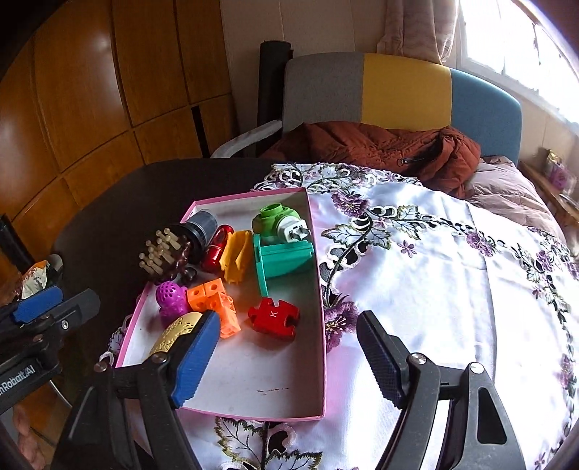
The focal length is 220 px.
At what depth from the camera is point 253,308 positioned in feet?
0.659

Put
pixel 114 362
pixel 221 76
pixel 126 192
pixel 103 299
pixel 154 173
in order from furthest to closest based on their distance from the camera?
pixel 221 76
pixel 154 173
pixel 126 192
pixel 103 299
pixel 114 362

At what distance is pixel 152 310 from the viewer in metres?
0.216

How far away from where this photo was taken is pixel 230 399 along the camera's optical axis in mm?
152

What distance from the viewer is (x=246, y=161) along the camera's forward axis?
52.6 cm

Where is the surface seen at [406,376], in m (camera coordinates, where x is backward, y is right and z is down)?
(-0.064, 0.043, 0.045)

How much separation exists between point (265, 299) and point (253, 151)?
1.154 meters

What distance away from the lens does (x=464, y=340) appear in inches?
6.45

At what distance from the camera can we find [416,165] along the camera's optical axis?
1.760 ft

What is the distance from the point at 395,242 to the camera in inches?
10.44

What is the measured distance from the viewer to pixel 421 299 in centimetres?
20.7

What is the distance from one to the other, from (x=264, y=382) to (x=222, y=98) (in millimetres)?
1492

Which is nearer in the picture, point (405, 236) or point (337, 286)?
point (337, 286)

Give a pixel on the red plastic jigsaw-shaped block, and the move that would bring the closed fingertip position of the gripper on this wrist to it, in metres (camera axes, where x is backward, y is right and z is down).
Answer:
(274, 317), offset (-0.062, -0.013, 0.020)

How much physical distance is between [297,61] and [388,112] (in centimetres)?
49.2

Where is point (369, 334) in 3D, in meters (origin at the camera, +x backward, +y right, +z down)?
(-0.096, 0.039, 0.039)

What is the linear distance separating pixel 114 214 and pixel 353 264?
0.561m
